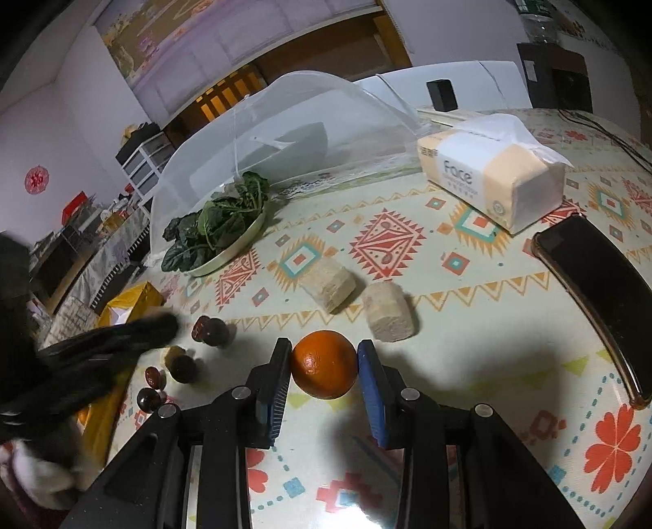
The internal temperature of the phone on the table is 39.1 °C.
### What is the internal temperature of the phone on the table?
39.1 °C

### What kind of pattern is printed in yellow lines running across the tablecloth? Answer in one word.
Zigzag

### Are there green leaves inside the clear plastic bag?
Yes, there are

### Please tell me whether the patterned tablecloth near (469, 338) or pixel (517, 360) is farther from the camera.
the patterned tablecloth near (469, 338)

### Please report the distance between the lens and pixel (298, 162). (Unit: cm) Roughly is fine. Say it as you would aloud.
thirty-four centimetres

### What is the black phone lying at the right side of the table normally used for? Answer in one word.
Communication

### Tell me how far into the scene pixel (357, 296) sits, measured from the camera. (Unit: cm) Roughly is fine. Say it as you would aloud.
twenty centimetres

